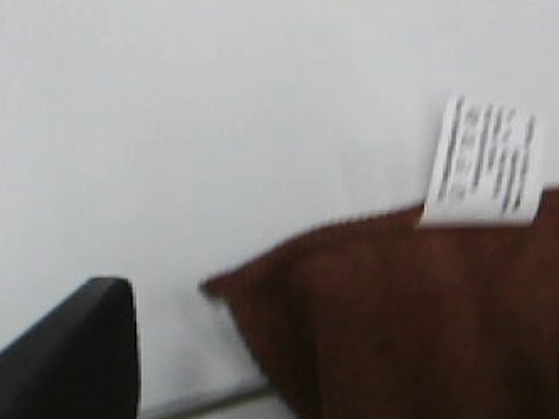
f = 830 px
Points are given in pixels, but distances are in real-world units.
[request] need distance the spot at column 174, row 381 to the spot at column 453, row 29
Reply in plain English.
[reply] ~12.8 cm
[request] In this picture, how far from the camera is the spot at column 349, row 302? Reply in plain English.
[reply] 19.4 cm or so.
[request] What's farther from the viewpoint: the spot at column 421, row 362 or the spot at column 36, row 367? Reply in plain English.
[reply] The spot at column 421, row 362, it's more distant.
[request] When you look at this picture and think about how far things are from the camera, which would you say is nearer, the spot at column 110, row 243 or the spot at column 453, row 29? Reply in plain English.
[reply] The nearer one is the spot at column 110, row 243.
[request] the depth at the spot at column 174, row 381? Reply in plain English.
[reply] 18.9 cm or so.
